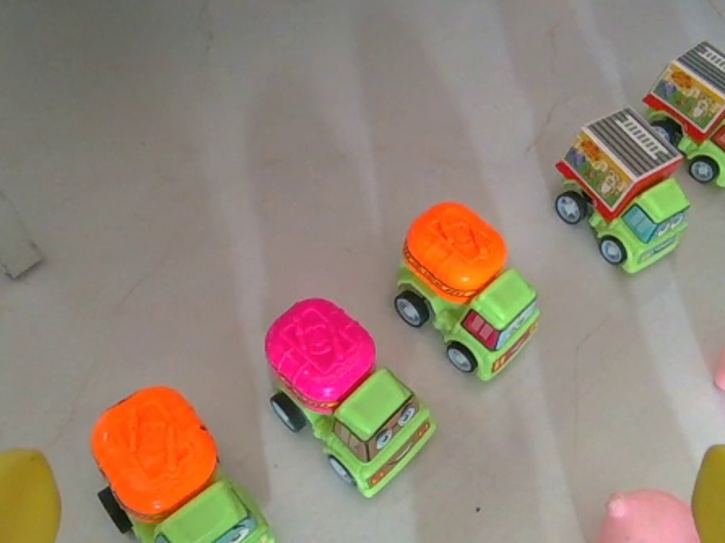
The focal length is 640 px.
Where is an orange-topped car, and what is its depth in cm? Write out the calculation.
Location: (457, 283)
Edge pixels: (407, 236), (524, 342)
Size in the image = sqrt((524 - 407)^2 + (342 - 236)^2) = 158 px
Real size: about 5.1 cm
Depth = focal length * real size / size in the image = 640 * 5.1 / 158 = 20.7 cm
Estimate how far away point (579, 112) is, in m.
0.28
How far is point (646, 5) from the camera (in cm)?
33.8
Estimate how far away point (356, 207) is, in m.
0.24
